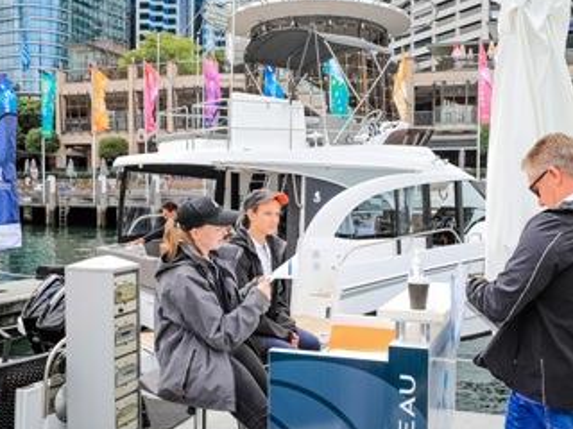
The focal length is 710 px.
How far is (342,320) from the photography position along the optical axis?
366cm

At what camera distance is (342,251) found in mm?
9817

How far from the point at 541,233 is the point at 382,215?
7592 millimetres

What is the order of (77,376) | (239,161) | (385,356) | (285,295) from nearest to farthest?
(385,356)
(77,376)
(285,295)
(239,161)

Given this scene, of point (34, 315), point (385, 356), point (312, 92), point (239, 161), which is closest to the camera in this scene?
point (385, 356)

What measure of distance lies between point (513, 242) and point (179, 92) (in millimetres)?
65338

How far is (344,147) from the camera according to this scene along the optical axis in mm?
10726

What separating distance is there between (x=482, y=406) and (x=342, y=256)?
105 inches

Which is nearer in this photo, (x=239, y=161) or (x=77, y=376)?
(x=77, y=376)

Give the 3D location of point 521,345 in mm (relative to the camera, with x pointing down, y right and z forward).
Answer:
(527, 947, 2827)

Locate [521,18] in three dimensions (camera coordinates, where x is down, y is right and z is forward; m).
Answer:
(-1.32, 1.58, 4.71)

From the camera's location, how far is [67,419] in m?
4.31

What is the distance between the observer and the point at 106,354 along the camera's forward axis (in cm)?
410

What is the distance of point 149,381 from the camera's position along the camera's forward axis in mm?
4167

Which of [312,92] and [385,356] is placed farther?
[312,92]

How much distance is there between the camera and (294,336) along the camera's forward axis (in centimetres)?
434

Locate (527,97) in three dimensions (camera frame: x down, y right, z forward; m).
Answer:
(-0.78, 1.60, 4.66)

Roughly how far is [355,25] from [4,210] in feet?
23.4

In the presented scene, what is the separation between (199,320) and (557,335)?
170 cm

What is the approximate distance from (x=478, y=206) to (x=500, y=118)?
25.2 feet

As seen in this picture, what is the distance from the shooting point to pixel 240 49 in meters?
15.0

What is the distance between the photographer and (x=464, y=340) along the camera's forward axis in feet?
39.1

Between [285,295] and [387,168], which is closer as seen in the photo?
[285,295]
